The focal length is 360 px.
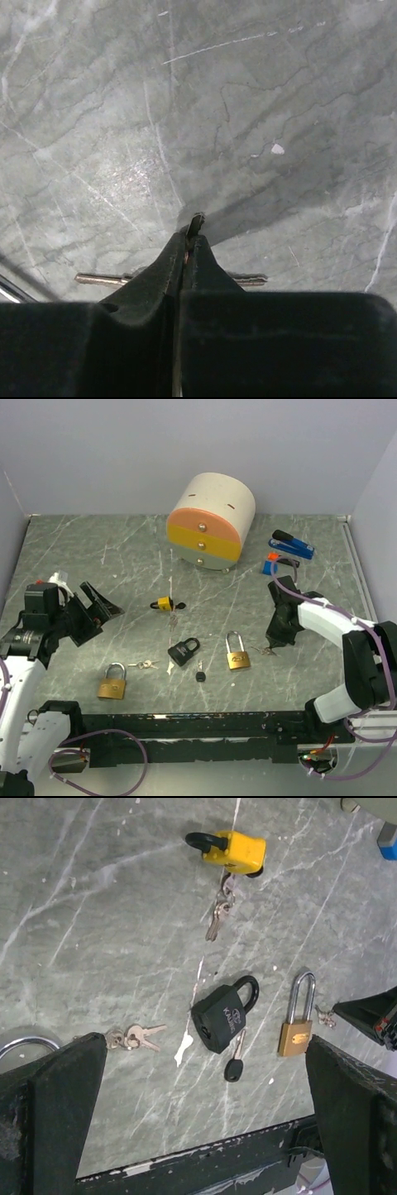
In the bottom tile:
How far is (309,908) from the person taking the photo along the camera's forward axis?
1.472 ft

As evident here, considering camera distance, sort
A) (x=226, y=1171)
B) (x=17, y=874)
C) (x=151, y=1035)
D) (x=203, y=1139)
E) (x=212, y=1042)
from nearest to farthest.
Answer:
(x=17, y=874) → (x=151, y=1035) → (x=212, y=1042) → (x=203, y=1139) → (x=226, y=1171)

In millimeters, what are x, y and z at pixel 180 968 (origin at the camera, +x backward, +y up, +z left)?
(-340, 27, 16)

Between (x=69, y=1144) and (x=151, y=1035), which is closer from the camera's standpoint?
(x=69, y=1144)

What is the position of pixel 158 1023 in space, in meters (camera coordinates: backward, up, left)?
(-0.340, -0.026, 0.037)

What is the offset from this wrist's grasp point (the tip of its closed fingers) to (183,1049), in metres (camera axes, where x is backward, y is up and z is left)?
(-0.218, -0.036, 0.018)

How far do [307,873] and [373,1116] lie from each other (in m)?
0.401

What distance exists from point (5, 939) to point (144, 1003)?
0.122m

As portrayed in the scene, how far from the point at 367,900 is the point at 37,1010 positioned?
1.625 feet

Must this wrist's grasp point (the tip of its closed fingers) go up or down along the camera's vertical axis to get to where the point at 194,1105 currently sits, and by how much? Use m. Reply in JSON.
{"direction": "down", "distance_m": 0.103}

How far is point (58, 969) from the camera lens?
0.269 meters

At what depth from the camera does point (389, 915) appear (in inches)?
23.70

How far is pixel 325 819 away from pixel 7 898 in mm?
369

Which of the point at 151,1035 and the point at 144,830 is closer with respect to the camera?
the point at 144,830

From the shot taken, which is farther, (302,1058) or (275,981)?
(302,1058)

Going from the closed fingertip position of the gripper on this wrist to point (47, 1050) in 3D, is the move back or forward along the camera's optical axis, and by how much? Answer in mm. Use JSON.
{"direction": "forward", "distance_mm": 128}

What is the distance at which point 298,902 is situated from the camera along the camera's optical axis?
0.431m

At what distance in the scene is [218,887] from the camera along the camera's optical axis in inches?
13.60

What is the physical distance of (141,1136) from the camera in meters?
0.360

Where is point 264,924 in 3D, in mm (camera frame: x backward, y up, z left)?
(-402, 82, -76)

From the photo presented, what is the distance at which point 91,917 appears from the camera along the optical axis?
0.902 feet

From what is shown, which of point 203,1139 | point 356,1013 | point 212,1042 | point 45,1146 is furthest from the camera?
point 356,1013

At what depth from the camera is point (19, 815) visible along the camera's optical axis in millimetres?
230

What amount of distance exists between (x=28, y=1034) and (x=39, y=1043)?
0.011 metres

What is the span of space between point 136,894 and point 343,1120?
0.244 m

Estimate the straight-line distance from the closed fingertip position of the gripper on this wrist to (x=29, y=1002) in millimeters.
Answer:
167

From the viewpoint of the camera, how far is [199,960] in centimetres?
35.2
